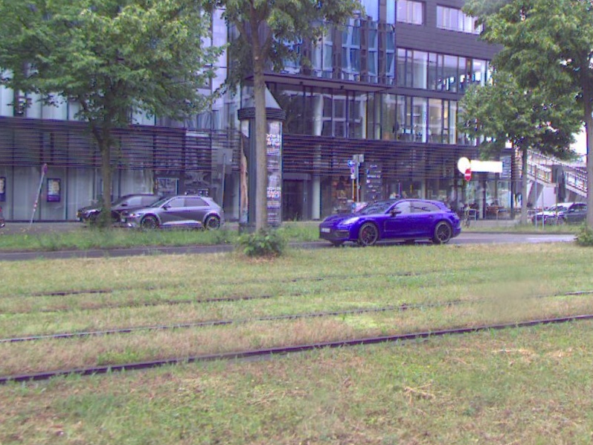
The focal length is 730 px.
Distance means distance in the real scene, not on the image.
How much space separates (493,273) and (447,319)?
4.52 m

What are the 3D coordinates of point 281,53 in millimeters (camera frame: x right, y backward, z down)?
(-307, -15301, -3403)

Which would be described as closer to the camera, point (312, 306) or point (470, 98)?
point (312, 306)

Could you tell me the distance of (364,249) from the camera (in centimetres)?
1634

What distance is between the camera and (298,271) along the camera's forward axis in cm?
1229

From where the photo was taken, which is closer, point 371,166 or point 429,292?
point 429,292

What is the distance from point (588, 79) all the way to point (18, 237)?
1634 centimetres

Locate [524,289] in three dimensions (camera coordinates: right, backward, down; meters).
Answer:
(3.23, -10.34, 0.92)

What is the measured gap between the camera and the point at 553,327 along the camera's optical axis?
7.50 meters

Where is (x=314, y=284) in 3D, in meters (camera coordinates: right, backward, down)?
(0.27, -10.69, 0.86)

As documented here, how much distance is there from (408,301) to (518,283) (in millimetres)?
2822

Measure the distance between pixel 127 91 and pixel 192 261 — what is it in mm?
10434

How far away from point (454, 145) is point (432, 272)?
129 feet

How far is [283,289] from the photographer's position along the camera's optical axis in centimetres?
1006

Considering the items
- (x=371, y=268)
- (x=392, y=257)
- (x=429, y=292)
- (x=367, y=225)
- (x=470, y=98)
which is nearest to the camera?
(x=429, y=292)

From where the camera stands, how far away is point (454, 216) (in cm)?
2398

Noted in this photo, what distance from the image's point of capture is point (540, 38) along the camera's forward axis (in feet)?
55.3

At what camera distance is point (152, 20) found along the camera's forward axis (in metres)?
13.4

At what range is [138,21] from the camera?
1302 centimetres

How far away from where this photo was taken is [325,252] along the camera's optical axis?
15.7 m

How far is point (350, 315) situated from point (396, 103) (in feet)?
151

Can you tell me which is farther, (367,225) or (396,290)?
(367,225)

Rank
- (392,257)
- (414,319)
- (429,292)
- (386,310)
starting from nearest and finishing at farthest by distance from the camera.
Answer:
1. (414,319)
2. (386,310)
3. (429,292)
4. (392,257)
